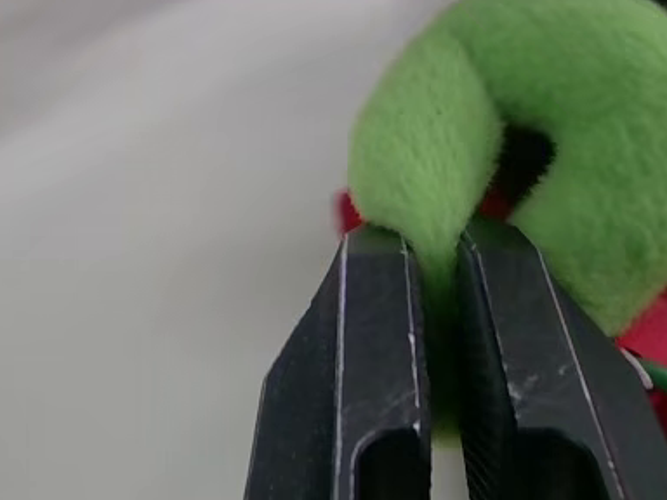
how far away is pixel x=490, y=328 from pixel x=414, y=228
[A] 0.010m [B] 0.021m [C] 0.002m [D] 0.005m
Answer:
[B] 0.021m
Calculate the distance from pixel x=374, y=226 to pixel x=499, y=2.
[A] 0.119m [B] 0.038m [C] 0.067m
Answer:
[B] 0.038m
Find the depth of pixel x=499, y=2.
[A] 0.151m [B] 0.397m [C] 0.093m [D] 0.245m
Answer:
[C] 0.093m
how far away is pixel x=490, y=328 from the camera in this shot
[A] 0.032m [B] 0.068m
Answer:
[B] 0.068m
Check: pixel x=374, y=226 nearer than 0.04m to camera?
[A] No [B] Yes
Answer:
[A] No
